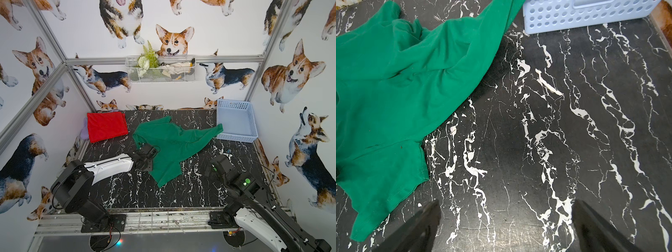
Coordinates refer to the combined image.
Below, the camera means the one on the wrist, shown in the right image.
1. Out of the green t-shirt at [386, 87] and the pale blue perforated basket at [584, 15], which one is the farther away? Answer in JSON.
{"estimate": "green t-shirt"}
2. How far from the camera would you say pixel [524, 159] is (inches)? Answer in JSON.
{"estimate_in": 9.9}
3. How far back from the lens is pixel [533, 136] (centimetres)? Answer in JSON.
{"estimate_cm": 25.9}
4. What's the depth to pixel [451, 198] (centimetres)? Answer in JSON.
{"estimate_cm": 25.9}
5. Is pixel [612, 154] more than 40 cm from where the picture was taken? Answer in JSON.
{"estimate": false}
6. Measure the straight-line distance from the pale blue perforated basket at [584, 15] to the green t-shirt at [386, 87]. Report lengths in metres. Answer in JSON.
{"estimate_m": 0.447}
